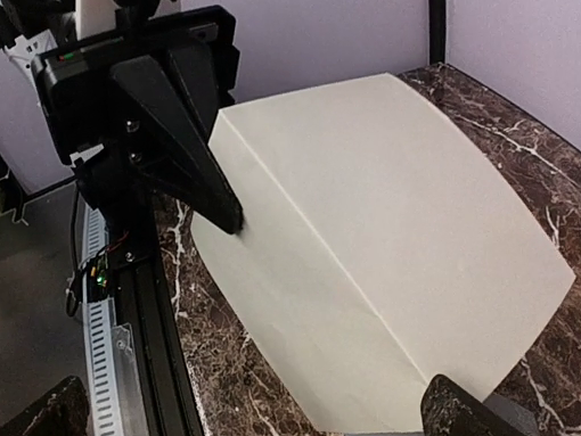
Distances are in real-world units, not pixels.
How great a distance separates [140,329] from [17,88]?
498 mm

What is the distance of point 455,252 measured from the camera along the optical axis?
12.9 centimetres

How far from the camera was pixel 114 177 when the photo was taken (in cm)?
49.8

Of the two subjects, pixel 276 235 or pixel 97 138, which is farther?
pixel 97 138

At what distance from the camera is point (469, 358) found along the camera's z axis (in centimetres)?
10.9

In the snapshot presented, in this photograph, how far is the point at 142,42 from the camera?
148mm

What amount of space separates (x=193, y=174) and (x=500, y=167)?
56.3 cm

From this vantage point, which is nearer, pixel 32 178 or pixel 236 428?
pixel 236 428

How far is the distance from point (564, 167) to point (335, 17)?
1.711ft

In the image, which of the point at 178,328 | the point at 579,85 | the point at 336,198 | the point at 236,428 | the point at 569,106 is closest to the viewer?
the point at 336,198

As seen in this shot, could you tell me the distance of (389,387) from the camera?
11.8cm

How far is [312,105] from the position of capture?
14.9 centimetres

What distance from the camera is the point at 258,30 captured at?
68.1 centimetres

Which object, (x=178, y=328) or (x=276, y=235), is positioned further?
(x=178, y=328)

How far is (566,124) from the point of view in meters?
0.59

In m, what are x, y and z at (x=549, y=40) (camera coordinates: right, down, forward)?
(0.475, -0.310, 0.549)

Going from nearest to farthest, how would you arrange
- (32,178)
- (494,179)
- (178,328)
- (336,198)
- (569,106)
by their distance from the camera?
(336,198) < (494,179) < (178,328) < (569,106) < (32,178)

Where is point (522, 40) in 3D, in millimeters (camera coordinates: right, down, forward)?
(454, -332, 609)

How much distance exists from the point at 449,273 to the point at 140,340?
41.5cm

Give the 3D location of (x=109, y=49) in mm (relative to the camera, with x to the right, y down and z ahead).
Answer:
(-74, -71, 140)

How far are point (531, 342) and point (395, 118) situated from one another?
4.10 inches

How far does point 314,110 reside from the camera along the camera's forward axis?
0.15 m

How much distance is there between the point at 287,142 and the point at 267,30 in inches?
25.49
